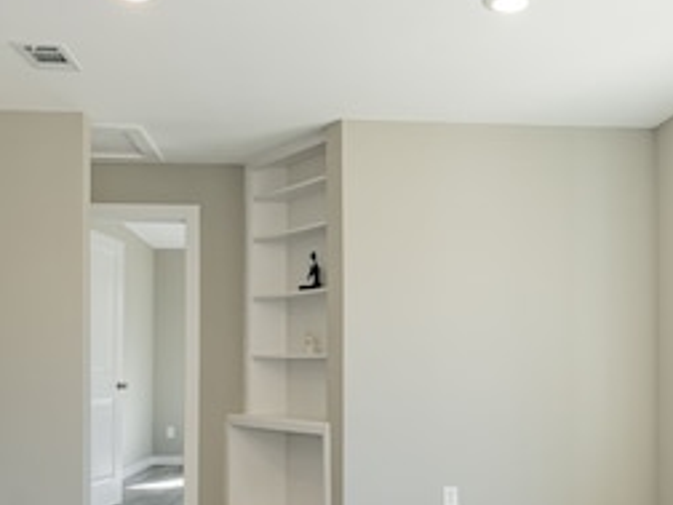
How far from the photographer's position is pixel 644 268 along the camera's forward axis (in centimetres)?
430

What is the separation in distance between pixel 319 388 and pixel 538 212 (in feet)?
5.57

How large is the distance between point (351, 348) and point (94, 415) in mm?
2435

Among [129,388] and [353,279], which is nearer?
[353,279]

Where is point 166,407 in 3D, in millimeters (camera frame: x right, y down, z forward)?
(-1873, 1746, 8631)

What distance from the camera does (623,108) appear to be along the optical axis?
410 centimetres

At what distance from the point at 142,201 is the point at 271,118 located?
1378 mm

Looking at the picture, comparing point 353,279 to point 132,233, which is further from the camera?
point 132,233

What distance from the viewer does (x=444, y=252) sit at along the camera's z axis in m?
4.29

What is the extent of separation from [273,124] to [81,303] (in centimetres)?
141

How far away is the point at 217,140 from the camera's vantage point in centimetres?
477

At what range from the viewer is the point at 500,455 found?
4.11 meters

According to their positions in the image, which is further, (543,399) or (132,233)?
(132,233)

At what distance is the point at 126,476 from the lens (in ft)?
24.3

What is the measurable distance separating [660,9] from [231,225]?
306 centimetres

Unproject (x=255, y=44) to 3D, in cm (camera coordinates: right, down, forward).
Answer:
(-32, -83, 340)

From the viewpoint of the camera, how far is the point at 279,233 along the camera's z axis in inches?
201

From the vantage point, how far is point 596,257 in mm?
4300

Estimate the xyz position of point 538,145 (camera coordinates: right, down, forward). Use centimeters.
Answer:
(112, -57, 439)

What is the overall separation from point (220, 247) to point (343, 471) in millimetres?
1856

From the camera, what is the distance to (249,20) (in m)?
3.18
